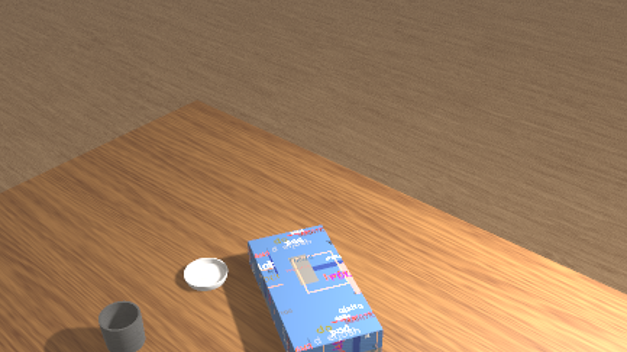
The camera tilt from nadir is 56 deg.
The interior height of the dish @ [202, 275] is 0.008 m.
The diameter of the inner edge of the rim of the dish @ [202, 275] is 0.059 m.
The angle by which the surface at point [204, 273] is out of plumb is 90 deg.
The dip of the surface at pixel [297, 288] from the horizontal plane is 0 deg.
